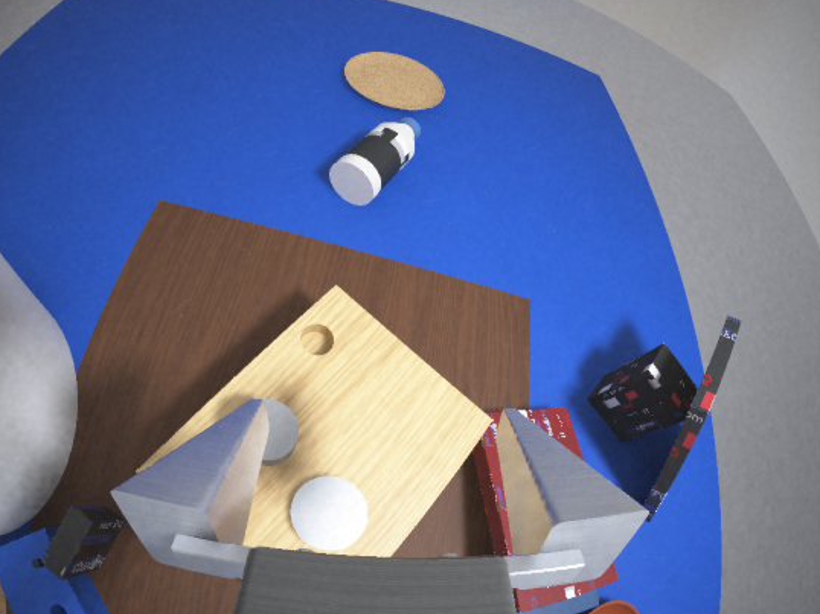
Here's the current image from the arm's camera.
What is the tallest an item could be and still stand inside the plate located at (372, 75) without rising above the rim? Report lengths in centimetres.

0.8

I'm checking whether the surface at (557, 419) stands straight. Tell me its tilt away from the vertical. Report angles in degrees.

76

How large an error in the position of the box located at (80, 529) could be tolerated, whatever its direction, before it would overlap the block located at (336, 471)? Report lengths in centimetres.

4.6

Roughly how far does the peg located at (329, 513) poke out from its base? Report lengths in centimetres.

0.6

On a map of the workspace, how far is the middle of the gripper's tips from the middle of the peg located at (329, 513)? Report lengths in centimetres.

3.5

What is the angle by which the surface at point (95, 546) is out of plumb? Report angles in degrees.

0

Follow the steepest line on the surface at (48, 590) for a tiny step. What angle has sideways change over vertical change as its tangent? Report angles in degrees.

90

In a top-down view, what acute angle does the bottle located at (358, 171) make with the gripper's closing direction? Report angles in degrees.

61

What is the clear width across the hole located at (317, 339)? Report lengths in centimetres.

2.4

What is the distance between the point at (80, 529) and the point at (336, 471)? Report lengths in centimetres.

17.5

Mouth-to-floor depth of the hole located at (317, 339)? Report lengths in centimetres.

1.5

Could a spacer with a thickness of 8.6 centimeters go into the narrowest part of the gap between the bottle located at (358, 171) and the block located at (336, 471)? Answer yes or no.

Yes

